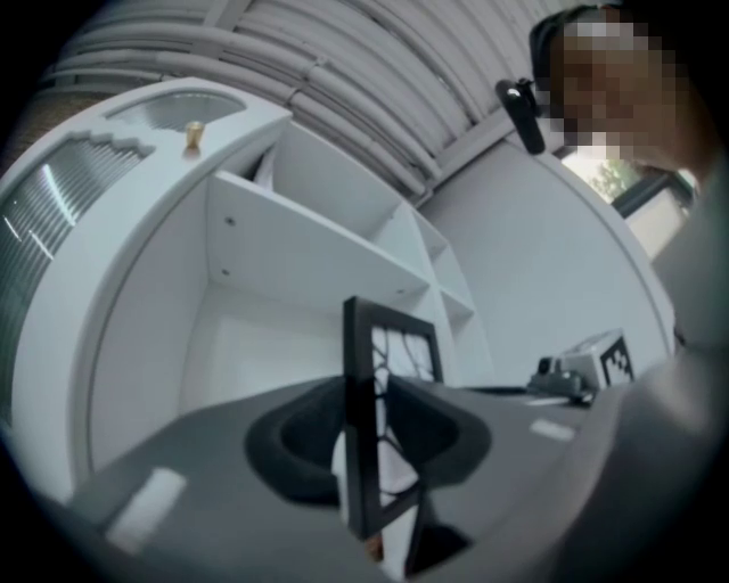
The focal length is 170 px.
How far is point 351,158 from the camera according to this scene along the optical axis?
383 millimetres

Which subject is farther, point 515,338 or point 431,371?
point 515,338

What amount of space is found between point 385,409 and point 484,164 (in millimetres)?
1522

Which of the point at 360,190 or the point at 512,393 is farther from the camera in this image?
the point at 360,190

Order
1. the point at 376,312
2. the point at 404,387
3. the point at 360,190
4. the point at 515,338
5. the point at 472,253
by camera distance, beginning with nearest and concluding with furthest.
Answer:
the point at 404,387, the point at 376,312, the point at 360,190, the point at 515,338, the point at 472,253

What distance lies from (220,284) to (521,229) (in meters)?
1.20

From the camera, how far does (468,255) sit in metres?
0.92

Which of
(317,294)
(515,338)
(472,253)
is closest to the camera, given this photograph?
(317,294)

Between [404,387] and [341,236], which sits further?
[341,236]

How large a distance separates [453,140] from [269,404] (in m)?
1.67

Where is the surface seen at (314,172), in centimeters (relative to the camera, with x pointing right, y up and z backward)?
(-13.7, 31.8, -39.7)

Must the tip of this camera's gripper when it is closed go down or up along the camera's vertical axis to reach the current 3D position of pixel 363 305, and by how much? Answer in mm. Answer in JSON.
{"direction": "up", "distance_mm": 43}

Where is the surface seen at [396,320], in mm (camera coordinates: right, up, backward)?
(23, -22, -126)

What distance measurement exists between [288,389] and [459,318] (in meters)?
0.59

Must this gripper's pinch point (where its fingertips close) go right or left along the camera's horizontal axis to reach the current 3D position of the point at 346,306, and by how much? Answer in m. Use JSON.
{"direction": "left", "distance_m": 0.021}

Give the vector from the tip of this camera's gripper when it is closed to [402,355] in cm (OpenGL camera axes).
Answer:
(1.9, 0.5, -1.0)

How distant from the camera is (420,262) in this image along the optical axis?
37.9 cm

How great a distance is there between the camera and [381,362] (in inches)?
4.28

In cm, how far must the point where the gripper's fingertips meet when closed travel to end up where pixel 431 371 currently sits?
5.4

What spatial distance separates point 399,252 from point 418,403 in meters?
0.42

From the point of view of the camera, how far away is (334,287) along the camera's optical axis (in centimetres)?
31.2

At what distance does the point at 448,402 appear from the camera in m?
0.06

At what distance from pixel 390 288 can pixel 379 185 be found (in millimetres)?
315

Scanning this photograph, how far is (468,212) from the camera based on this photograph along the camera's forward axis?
3.181 feet

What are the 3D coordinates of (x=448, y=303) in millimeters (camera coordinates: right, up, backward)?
(224, -35, -443)

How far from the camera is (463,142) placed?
92.3 centimetres

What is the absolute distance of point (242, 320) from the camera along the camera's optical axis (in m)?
0.23
